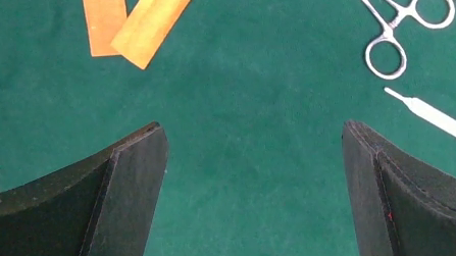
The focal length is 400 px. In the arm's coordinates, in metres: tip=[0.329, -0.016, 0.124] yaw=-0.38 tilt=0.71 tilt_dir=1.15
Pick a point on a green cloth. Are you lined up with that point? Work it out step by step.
Green cloth: at (254, 83)
Spot straight below the gripper: (253, 83)
Gap right in the image ~ 0.000 m
Gap up in the image ~ 0.000 m
Image right, in the arm's axes = (cos(yaw), sin(yaw)) = (cos(-0.38), sin(-0.38)) = (0.929, -0.371)
Image up, in the arm's axes = (-sin(yaw), cos(yaw)) = (0.371, 0.929)
Move = gap right * image right + gap up * image up = 0.000 * (0.929, -0.371) + 0.000 * (0.371, 0.929) = (0.000, 0.000) m
Goal = tip + move = (0.329, -0.016) + (0.000, 0.000) = (0.329, -0.016) m
Length of the move = sqrt(0.000**2 + 0.000**2) = 0.000 m
Lined up (within 0.02 m)? 0.000 < 0.02, so yes
